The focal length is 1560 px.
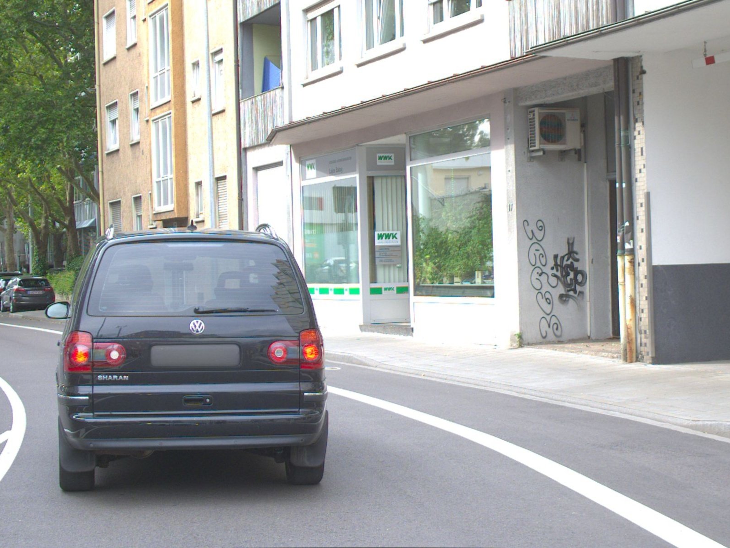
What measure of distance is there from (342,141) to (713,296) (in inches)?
463

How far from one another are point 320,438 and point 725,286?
11244mm

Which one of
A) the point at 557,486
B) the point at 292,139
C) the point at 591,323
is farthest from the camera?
the point at 292,139

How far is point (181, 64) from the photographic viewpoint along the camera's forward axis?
133 ft

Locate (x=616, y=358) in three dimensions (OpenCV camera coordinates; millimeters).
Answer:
(3259, 1088, 20258)

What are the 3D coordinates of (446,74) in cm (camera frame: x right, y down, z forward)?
(132, -320, 2529)

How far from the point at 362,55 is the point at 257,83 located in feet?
22.0

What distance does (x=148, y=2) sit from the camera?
148 feet

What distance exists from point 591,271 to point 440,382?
146 inches

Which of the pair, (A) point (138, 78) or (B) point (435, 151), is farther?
(A) point (138, 78)

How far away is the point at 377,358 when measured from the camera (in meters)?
23.1

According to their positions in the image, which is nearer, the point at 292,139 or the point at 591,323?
the point at 591,323

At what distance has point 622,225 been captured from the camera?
22.8m

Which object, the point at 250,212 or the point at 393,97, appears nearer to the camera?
the point at 393,97

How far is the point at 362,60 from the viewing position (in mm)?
28823

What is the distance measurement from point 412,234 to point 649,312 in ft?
38.3

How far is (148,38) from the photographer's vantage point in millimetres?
45503

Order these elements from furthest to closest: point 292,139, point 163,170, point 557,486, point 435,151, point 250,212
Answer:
point 163,170, point 250,212, point 292,139, point 435,151, point 557,486

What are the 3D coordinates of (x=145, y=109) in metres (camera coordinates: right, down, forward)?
(-6.41, -4.75, 45.57)

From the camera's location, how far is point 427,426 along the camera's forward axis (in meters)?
14.5

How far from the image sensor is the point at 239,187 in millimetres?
36940

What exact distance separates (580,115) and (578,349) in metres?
3.30

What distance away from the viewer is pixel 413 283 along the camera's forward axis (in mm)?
30691
